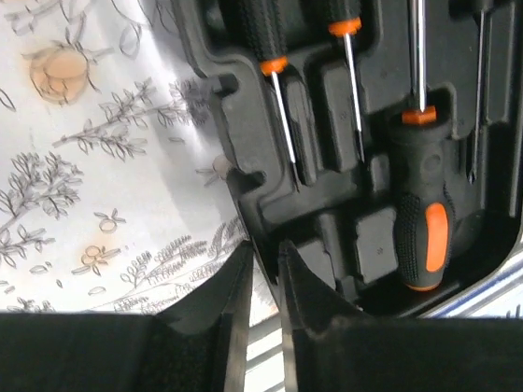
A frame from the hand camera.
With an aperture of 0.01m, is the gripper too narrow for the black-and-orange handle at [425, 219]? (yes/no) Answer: yes
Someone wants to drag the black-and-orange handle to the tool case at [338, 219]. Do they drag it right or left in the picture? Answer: left
